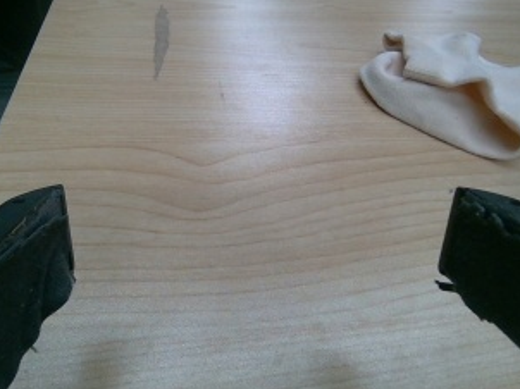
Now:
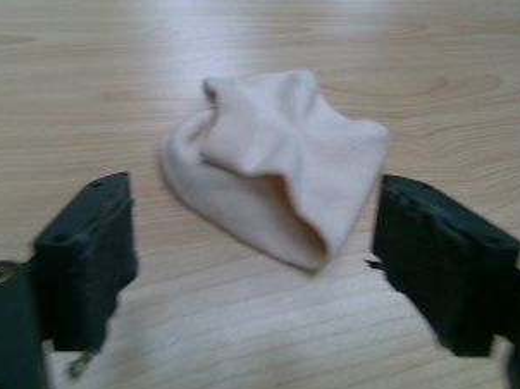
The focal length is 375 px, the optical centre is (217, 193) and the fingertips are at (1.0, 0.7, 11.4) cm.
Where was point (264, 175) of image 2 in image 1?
[465, 83]
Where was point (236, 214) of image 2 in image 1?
[436, 118]
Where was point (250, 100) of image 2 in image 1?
[429, 46]
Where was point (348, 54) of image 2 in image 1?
[492, 29]
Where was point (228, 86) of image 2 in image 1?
[406, 36]
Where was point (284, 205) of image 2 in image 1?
[478, 111]
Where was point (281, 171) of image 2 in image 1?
[484, 77]
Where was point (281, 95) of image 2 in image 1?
[450, 46]
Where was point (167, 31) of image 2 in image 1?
[334, 7]
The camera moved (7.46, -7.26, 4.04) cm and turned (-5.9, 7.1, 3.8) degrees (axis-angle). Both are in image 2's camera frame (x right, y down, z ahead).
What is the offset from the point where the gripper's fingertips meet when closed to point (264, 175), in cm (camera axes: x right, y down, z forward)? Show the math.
Match in image 1: (465, 83)
Lens distortion: small
Without the rotation = (465, 83) rotated by (5.9, -7.1, -3.8) degrees = (402, 35)
Parallax in y = 35 - 175 = -140 px
Pixels from centre = 35 - 193 = -158 px
Depth = (focal length · move down - pixels from centre · move ahead) / parallax = (375 · (-7.26) - (-158) · 4.04) / (-140) = (-2722.5 - (-638.32)) / (-140) = -2084.18 / (-140) = 14.9 cm
Right of the camera = (x - centre x) · depth / focal length = (264 - 217) · 14.9 / 375 = 1.9 cm
Down from the camera = (y - centre y) · depth / focal length = (175 - 193) · 14.9 / 375 = -0.7 cm
Offset = (right, down, depth) - fingertips = (1.9, -0.7, 14.9) - (1.0, 0.7, 11.4) = (0.9, -1.4, 3.5) cm
Between the fingers? no
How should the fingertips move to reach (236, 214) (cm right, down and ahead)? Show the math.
Match in image 1: (436, 118)
Lens distortion: small
Without the rotation = (436, 118) rotated by (5.9, -7.1, -3.8) degrees = (376, 70)
Parallax in y = 70 - 214 = -144 px
Pixels from centre = 70 - 193 = -123 px
Depth = (focal length · move down - pixels from centre · move ahead) / parallax = (375 · (-7.26) - (-123) · 4.04) / (-144) = (-2722.5 - (-496.92)) / (-144) = -2225.58 / (-144) = 15.5 cm
Right of the camera = (x - centre x) · depth / focal length = (236 - 217) · 15.5 / 375 = 0.8 cm
Down from the camera = (y - centre y) · depth / focal length = (214 - 193) · 15.5 / 375 = 0.9 cm
Offset = (right, down, depth) - fingertips = (0.8, 0.9, 15.5) - (1.0, 0.7, 11.4) = (-0.2, 0.2, 4.1) cm
Between the fingers? no
